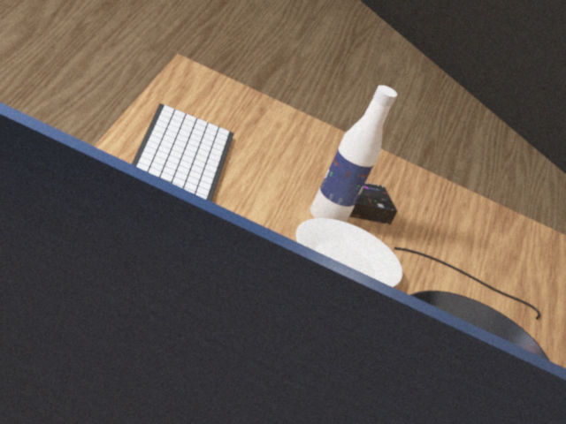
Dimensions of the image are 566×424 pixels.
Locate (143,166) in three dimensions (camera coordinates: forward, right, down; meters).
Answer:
(2.006, -0.204, -0.067)

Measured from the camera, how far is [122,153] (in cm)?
204.9

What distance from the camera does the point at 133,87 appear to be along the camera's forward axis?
3.925m

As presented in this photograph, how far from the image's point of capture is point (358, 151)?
2038mm

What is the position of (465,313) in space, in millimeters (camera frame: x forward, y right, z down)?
(1986, 265, 147)

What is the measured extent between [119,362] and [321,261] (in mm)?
248

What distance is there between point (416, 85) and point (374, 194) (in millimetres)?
2618

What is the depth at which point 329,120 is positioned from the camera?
423.9 centimetres

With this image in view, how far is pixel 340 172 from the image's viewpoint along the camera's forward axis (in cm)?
206.1

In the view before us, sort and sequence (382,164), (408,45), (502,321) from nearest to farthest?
(502,321) < (382,164) < (408,45)

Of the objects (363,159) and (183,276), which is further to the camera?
(363,159)

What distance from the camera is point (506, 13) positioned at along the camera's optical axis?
4730 mm

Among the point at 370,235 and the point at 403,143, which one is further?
the point at 403,143

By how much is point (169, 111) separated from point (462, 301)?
56.3 cm

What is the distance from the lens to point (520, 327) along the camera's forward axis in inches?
77.68

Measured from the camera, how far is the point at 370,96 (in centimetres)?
451.2

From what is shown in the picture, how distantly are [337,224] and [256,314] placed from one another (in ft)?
2.487
